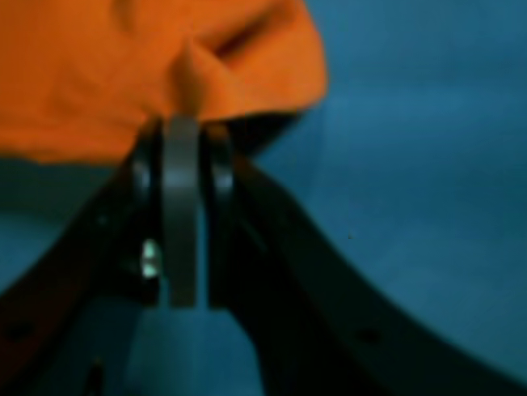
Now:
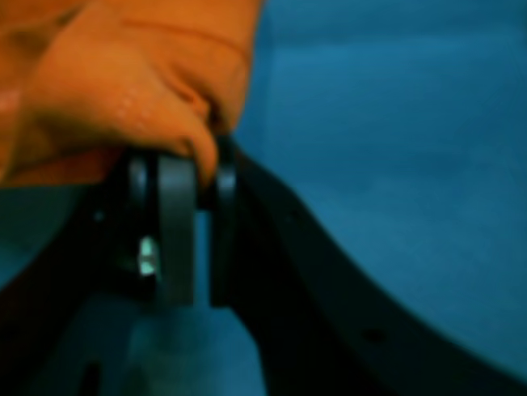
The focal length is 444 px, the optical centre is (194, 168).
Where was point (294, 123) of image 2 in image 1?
[398, 157]
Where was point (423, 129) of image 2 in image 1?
[522, 171]
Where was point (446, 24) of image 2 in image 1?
out of view
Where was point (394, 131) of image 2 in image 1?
[494, 171]
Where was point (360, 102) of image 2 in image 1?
[463, 142]
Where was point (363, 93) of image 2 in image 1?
[465, 135]
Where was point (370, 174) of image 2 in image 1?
[469, 208]
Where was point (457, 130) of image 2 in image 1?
out of view
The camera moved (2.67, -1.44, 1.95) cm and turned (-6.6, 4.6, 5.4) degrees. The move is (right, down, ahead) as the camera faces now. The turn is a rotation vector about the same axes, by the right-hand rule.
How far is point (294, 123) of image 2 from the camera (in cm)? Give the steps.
In image 1: (398, 157)
Lens distortion: small
With the camera's turn undone = (398, 157) rotated by (6.6, -4.6, -5.4) degrees = (354, 90)
Shift in x = 354 - 294 = 60 px
Pixels from centre = 354 - 194 = 160 px
Depth = (focal length · move right - pixels from centre · move ahead) / shift = (444 · 2.67 - 160 · 1.95) / 60 = (1185.48 - 312) / 60 = 873.48 / 60 = 14.6 cm
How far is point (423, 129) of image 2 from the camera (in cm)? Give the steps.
In image 1: (522, 171)
Lens distortion: small
With the camera's turn undone = (522, 171) rotated by (6.6, -4.6, -5.4) degrees = (469, 93)
Shift in x = 469 - 423 = 46 px
Pixels from centre = 469 - 194 = 275 px
Depth = (focal length · move right - pixels from centre · move ahead) / shift = (444 · 2.67 - 275 · 1.95) / 46 = (1185.48 - 536.25) / 46 = 649.23 / 46 = 14.1 cm
